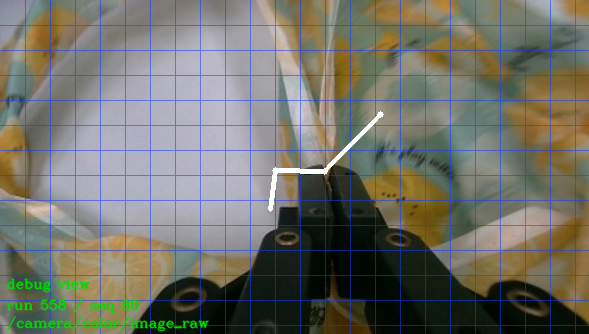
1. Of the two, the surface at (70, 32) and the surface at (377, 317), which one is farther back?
The surface at (70, 32).
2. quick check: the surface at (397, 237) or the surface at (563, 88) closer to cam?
The surface at (397, 237).
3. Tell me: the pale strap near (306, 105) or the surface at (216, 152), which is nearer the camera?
The pale strap near (306, 105).
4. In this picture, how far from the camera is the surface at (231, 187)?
5 inches.
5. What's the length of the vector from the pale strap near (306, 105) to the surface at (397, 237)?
3 inches.
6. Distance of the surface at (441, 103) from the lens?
5 inches.
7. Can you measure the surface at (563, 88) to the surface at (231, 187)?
6 inches.
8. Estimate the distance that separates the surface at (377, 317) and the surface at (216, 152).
4 inches.
